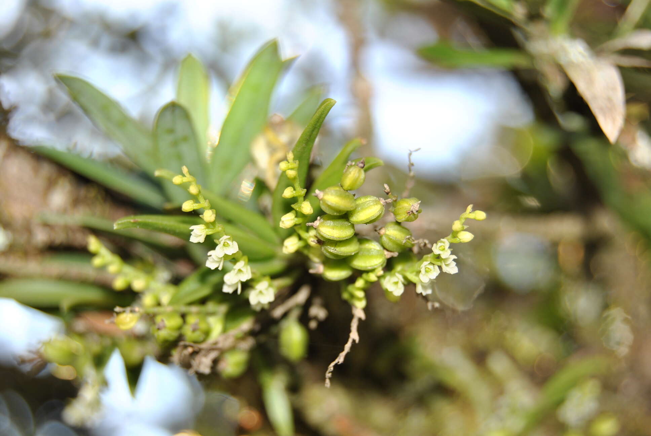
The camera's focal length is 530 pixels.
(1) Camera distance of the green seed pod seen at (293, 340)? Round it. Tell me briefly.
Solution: Depth: 4 inches.
